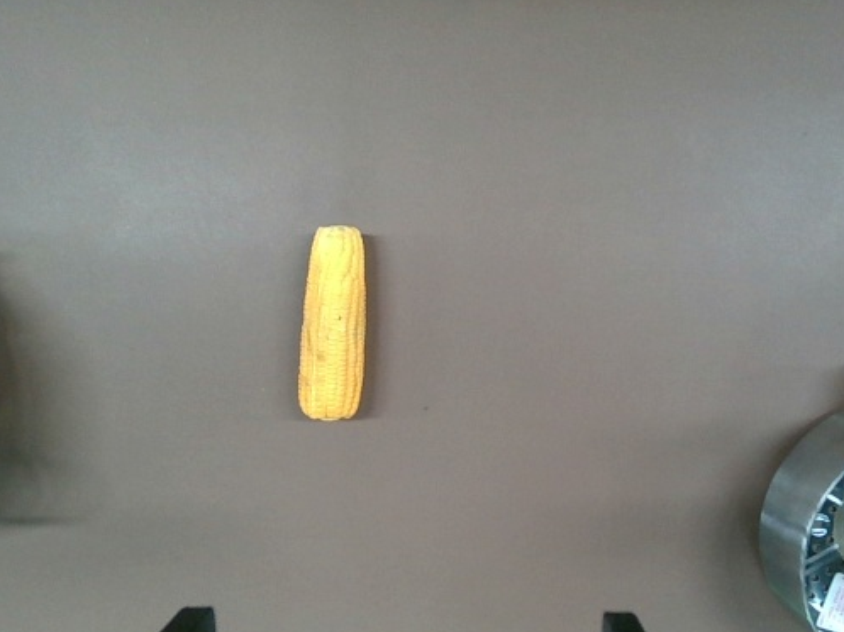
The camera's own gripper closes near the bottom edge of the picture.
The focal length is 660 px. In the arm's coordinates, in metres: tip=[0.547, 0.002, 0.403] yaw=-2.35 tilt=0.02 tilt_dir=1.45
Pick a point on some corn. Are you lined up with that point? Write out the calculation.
Corn: pixel (336, 319)
Going straight down, the gripper lands at: (450, 396)
Gap right in the image ≈ -0.087 m
Gap up in the image ≈ 0.069 m
Image right, in the arm's axes = (cos(yaw), sin(yaw)) = (cos(-2.35), sin(-2.35)) = (-0.703, -0.711)
Image up, in the arm's axes = (-sin(yaw), cos(yaw)) = (0.711, -0.703)
Move = gap right × image right + gap up × image up = -0.087 × (-0.703, -0.711) + 0.069 × (0.711, -0.703) = (0.110, 0.013) m
Goal = tip + move = (0.547, 0.002) + (0.110, 0.013) = (0.657, 0.015) m
Distance to move = √(0.110² + 0.013²) = 0.111 m
Lined up (within 0.02 m)? 0.111 ≥ 0.02, so no
